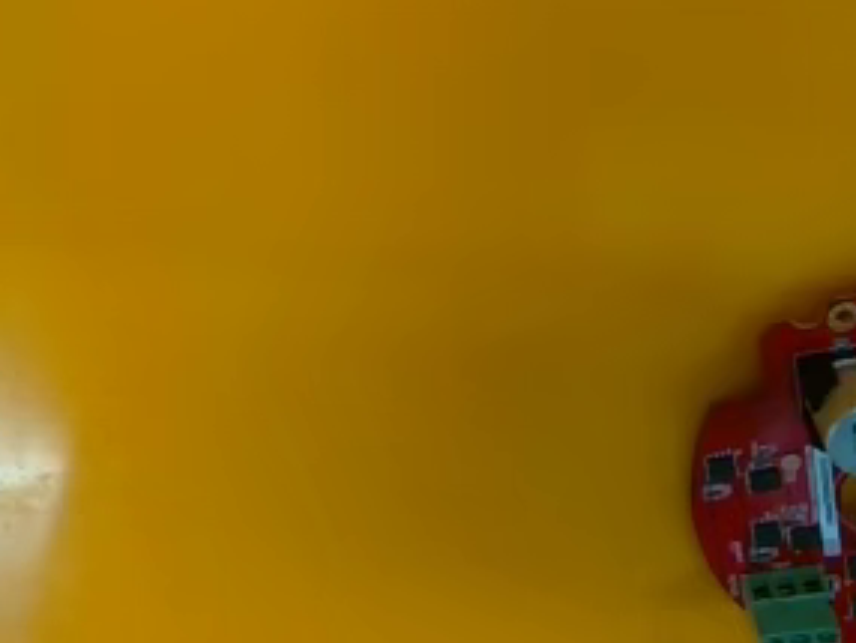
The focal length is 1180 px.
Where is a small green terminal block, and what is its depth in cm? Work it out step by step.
Location: (800, 608)
Edge pixels: (752, 618), (829, 606)
Apparent size = √((829 − 752)² + (618 − 606)²) = 78 px
Physical size ≈ 1.5 cm
Distance from the camera = focal length × physical size / apparent size = 1180 × 1.5 / 78 = 22.7 cm
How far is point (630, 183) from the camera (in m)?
0.207
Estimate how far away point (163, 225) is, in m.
0.205
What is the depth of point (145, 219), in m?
0.205
